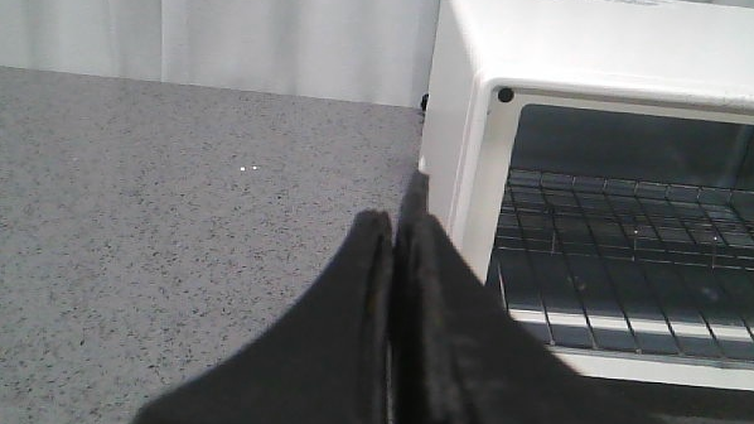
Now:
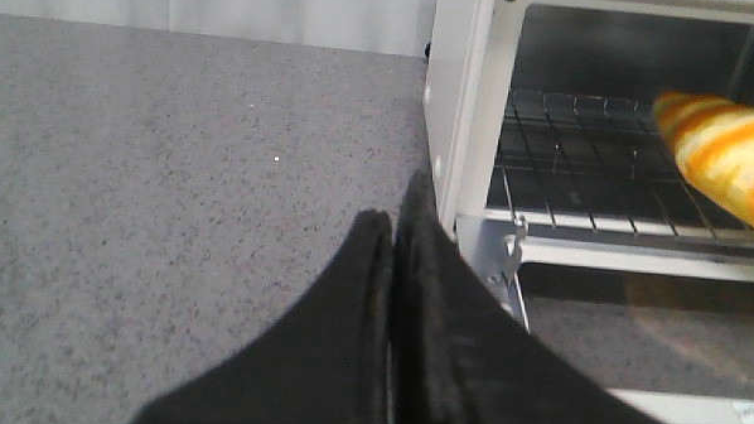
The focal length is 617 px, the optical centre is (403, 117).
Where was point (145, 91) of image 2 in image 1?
[133, 154]
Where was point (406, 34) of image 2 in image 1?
[402, 85]
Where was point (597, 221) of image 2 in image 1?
[595, 316]
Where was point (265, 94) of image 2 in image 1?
[256, 154]
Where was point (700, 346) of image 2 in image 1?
out of view
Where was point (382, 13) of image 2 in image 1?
[377, 65]
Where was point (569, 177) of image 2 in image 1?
[566, 256]
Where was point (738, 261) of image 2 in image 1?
[741, 367]
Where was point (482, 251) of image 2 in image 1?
hidden
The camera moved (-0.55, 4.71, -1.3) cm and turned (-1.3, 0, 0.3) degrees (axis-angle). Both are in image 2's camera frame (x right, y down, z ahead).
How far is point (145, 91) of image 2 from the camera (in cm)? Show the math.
Match in image 1: (133, 154)
Lens distortion: small
With the camera's turn undone = (133, 154) rotated by (1.3, 0, -0.3) degrees = (133, 141)
Shift in y = 141 - 91 = 50 px
Pixels from centre = 141 - 117 = 24 px
Depth = (focal length * move down - pixels from centre * move ahead) / shift = (617 * 4.71 - 24 * (-1.3)) / 50 = (2906.07 - (-31.2)) / 50 = 2937.27 / 50 = 58.7 cm
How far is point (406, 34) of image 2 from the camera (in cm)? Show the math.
Match in image 1: (402, 85)
Lens distortion: small
With the camera's turn undone = (402, 85) rotated by (1.3, 0, -0.3) degrees = (402, 71)
Shift in y = 71 - 34 = 37 px
Pixels from centre = 71 - 117 = -46 px
Depth = (focal length * move down - pixels from centre * move ahead) / shift = (617 * 4.71 - (-46) * (-1.3)) / 37 = (2906.07 - 59.8) / 37 = 2846.27 / 37 = 76.9 cm
